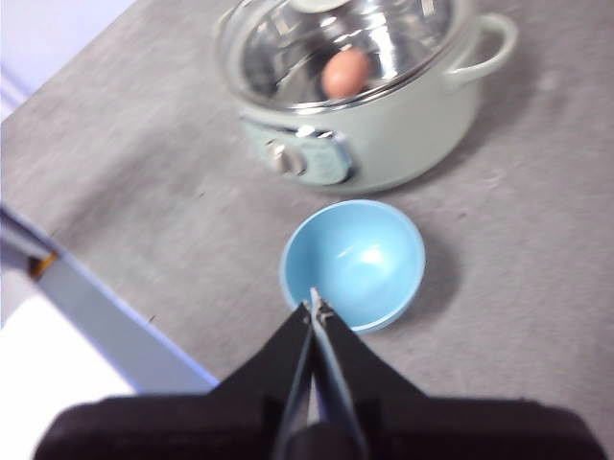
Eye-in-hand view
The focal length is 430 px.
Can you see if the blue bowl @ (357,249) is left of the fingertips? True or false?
false
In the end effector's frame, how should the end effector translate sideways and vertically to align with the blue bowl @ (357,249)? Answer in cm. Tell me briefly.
It's 4.1 centimetres right and 9.4 centimetres down.
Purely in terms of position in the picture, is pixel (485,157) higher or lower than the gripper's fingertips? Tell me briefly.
Pixel (485,157) is higher in the picture.
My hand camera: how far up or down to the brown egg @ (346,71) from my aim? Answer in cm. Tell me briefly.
Looks like 6.2 centimetres up.
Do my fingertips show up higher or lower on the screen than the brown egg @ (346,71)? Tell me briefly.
The fingertips are lower in the image.
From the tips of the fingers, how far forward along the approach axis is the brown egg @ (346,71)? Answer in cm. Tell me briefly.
The brown egg @ (346,71): 35.0 centimetres.
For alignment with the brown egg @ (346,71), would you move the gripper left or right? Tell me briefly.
Right, judging by the image.
